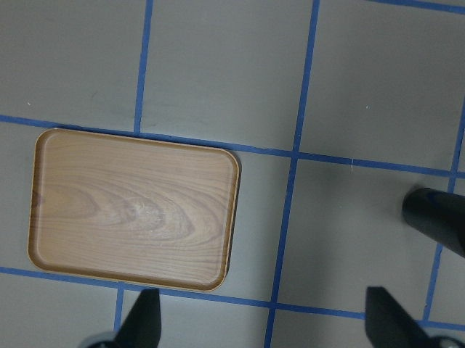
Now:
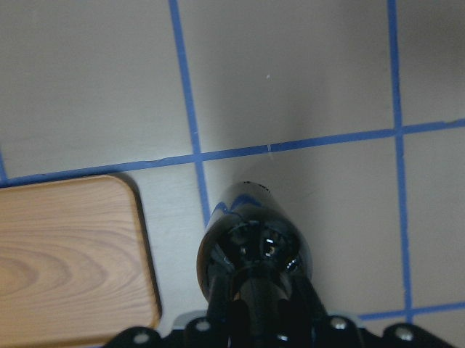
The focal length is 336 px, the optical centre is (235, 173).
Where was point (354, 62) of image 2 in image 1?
[433, 114]
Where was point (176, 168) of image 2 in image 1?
[275, 158]
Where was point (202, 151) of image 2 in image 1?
[300, 150]
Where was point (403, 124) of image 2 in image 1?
[458, 170]
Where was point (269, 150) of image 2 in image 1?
[352, 163]
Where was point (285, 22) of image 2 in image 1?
[390, 71]
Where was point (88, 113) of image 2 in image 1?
[220, 98]
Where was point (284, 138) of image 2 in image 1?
[365, 157]
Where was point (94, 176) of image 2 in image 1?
[211, 148]
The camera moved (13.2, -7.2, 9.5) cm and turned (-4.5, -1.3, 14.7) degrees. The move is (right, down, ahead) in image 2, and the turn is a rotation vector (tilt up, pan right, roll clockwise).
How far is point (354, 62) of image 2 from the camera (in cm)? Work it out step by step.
In image 1: (433, 114)
Lens distortion: small
Without the rotation = (433, 114) rotated by (4.5, 1.3, -14.7) degrees = (422, 34)
Disparity in x = 422 - 354 = 68 px
Pixels from centre = 422 - 235 = 187 px
Depth = (focal length * move right - pixels from centre * move ahead) / disparity = (336 * 13.2 - 187 * 9.5) / 68 = (4435.2 - 1776.5) / 68 = 2658.7 / 68 = 39.1 cm
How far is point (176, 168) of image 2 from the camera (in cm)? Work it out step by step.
In image 1: (275, 158)
Lens distortion: small
Without the rotation = (275, 158) rotated by (4.5, 1.3, -14.7) degrees = (274, 121)
Disparity in x = 274 - 176 = 98 px
Pixels from centre = 274 - 235 = 39 px
Depth = (focal length * move right - pixels from centre * move ahead) / disparity = (336 * 13.2 - 39 * 9.5) / 98 = (4435.2 - 370.5) / 98 = 4064.7 / 98 = 41.5 cm
